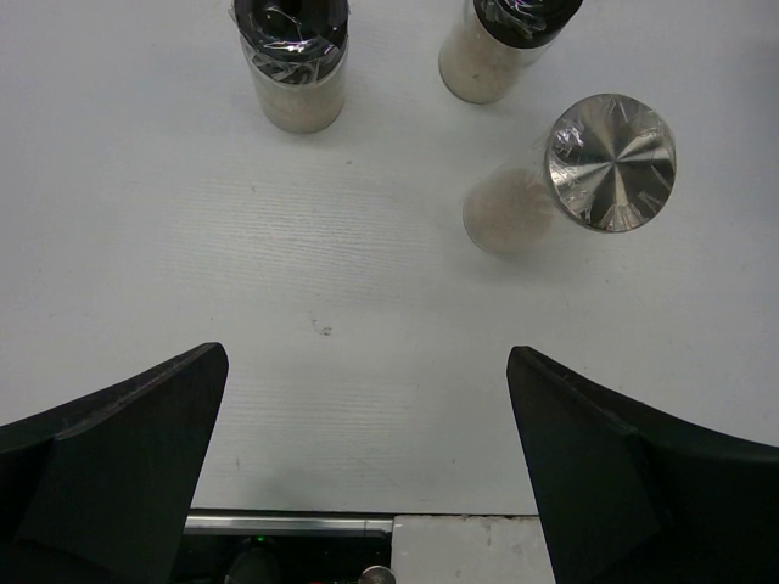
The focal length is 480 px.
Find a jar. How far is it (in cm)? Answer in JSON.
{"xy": [609, 164], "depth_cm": 22.4}
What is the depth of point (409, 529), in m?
0.363
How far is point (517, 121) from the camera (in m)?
0.378
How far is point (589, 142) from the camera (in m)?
0.223
